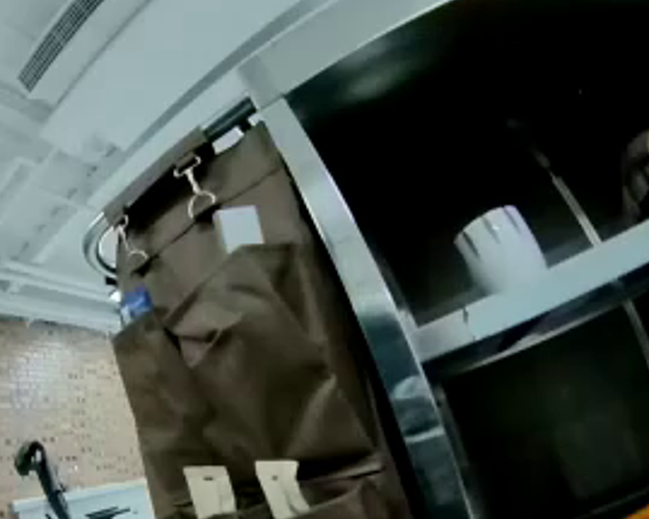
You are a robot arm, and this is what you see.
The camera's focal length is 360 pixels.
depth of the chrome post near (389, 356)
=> Roughly 23 centimeters from the viewpoint.
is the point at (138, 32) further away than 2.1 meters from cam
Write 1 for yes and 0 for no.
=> 0
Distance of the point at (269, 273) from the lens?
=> Depth: 26 centimeters.
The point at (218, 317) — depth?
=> 25 centimeters, roughly.
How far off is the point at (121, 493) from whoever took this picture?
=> 202 centimeters or so.
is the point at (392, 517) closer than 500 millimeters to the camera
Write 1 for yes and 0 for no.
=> 1
